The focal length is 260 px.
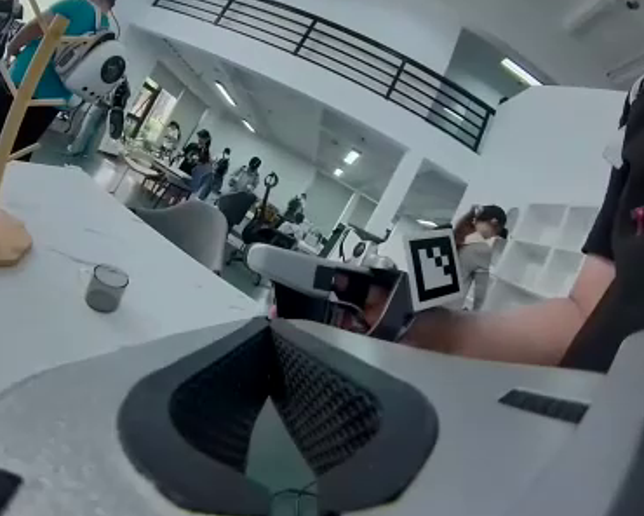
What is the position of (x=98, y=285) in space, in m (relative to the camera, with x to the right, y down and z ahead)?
(-0.304, 0.055, 0.293)

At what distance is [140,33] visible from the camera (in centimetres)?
286.1

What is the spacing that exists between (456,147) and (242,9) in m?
4.000

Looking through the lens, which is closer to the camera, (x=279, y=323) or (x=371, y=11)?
(x=279, y=323)

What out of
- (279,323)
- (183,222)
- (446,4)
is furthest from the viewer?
(446,4)

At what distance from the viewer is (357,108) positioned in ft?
10.961

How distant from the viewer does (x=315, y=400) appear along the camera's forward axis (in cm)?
8.6

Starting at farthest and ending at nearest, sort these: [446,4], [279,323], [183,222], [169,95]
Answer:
[169,95]
[446,4]
[183,222]
[279,323]

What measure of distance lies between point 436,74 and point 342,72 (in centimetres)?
143.4

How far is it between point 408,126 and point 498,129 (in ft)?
4.220

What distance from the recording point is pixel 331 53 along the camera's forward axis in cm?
313.9

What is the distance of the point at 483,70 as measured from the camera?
340.6 cm

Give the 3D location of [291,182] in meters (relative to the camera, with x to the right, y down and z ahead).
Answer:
(-0.564, -1.446, 4.900)

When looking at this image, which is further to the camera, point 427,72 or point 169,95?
point 169,95

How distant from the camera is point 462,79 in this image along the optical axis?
135.51 inches

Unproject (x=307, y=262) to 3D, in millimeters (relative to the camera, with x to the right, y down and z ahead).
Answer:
(-12, 4, 223)

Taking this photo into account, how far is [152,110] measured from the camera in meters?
4.079

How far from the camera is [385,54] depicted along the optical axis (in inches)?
124.37

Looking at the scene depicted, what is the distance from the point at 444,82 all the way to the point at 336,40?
1.756m

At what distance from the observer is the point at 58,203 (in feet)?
1.300

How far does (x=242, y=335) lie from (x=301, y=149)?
5.225 m

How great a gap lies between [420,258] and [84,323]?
15.93 inches

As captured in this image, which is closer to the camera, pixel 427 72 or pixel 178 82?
pixel 427 72
